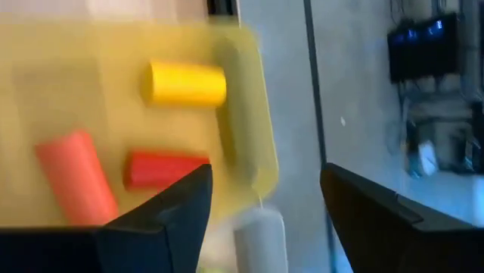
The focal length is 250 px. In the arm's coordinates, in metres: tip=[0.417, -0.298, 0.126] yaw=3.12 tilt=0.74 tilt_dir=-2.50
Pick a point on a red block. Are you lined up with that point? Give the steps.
Red block: at (163, 170)
Where the gripper would land if lowered vertically: (179, 166)
Gap right in the picture ≈ -0.013 m
Gap up in the picture ≈ -0.002 m
Picture right, in the arm's axes = (cos(yaw), sin(yaw)) = (cos(3.12), sin(3.12)) = (-1.000, 0.022)
Picture up, in the arm's axes = (-sin(yaw), cos(yaw)) = (-0.022, -1.000)
Move = gap right × picture right + gap up × picture up = -0.013 × (-1.000, 0.022) + (-0.002) × (-0.022, -1.000) = (0.013, 0.002) m
New position = tip + move = (0.417, -0.298) + (0.013, 0.002) = (0.430, -0.296) m
Distance to move = √(0.013² + 0.002²) = 0.013 m
Lined up (within 0.02 m)? 0.013 < 0.02, so yes
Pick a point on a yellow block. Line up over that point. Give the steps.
Yellow block: at (186, 83)
Where the gripper would land if lowered vertically: (179, 166)
Gap right in the picture ≈ 0.000 m
Gap up in the picture ≈ 0.063 m
Picture right, in the arm's axes = (cos(yaw), sin(yaw)) = (cos(3.12), sin(3.12)) = (-1.000, 0.022)
Picture up, in the arm's axes = (-sin(yaw), cos(yaw)) = (-0.022, -1.000)
Move = gap right × picture right + gap up × picture up = 0.000 × (-1.000, 0.022) + 0.063 × (-0.022, -1.000) = (-0.001, -0.063) m
New position = tip + move = (0.417, -0.298) + (-0.001, -0.063) = (0.416, -0.361) m
Distance to move = √((-0.001)² + (-0.063)²) = 0.063 m
Lined up before moving (within 0.02 m)? 0.063 ≥ 0.02, so no
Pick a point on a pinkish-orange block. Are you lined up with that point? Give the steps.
Pinkish-orange block: at (76, 177)
Where the gripper would land if lowered vertically: (179, 166)
Gap right in the picture ≈ -0.068 m
Gap up in the picture ≈ -0.003 m
Picture right, in the arm's axes = (cos(yaw), sin(yaw)) = (cos(3.12), sin(3.12)) = (-1.000, 0.022)
Picture up, in the arm's axes = (-sin(yaw), cos(yaw)) = (-0.022, -1.000)
Move = gap right × picture right + gap up × picture up = -0.068 × (-1.000, 0.022) + (-0.003) × (-0.022, -1.000) = (0.068, 0.002) m
New position = tip + move = (0.417, -0.298) + (0.068, 0.002) = (0.485, -0.296) m
Distance to move = √(0.068² + 0.002²) = 0.068 m
Lined up (within 0.02 m)? 0.068 ≥ 0.02, so no
